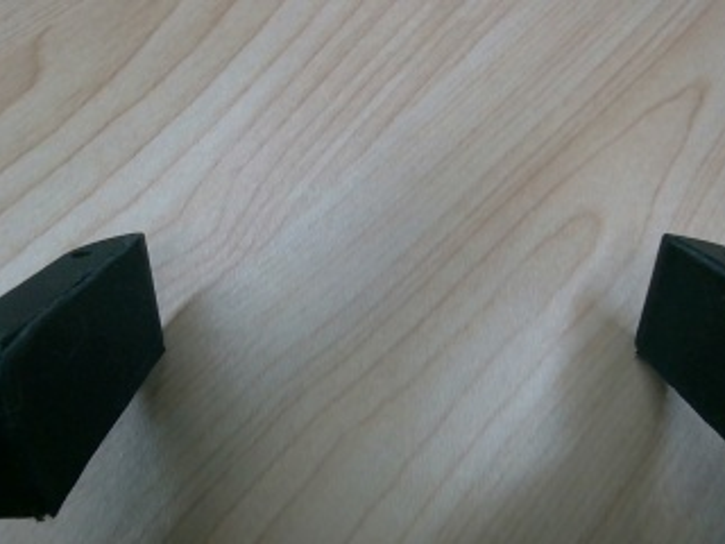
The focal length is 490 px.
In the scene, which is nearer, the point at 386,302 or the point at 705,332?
the point at 705,332

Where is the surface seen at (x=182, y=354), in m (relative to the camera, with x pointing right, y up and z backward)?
(-0.035, -0.016, -0.096)

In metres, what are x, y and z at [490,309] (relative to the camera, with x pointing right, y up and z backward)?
(0.026, -0.008, -0.099)

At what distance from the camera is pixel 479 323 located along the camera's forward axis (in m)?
0.098

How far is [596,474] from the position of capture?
8.7cm

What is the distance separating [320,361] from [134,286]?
0.036 meters

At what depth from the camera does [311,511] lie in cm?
8.5

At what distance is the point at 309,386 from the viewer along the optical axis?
0.093 m

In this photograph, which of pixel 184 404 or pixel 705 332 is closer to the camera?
pixel 705 332

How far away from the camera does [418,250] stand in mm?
103

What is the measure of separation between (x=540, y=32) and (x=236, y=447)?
0.122m

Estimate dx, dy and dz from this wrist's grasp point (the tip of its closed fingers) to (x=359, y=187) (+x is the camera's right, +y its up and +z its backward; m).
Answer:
(-0.007, 0.014, -0.001)

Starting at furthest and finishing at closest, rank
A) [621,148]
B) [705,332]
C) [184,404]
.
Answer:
[621,148], [184,404], [705,332]

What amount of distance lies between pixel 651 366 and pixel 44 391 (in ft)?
0.328

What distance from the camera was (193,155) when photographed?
0.112m

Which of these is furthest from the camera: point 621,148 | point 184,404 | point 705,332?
point 621,148

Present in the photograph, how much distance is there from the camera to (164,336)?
9.7cm

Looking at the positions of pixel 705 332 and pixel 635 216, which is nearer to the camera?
pixel 705 332

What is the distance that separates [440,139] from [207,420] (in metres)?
0.078

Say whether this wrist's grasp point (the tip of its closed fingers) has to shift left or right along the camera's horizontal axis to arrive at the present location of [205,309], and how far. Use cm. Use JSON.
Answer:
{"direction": "left", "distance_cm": 3.8}

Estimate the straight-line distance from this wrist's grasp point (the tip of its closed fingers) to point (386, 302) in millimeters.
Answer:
14

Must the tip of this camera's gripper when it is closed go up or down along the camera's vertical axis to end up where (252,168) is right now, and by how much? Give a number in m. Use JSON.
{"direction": "up", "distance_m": 0.019}

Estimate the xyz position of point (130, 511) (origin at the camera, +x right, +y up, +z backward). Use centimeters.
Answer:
(-4.0, -4.2, -8.6)

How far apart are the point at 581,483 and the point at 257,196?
0.085m

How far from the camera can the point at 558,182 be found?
11.0 cm

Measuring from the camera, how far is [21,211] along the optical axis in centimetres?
10.7

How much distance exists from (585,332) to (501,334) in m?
0.017
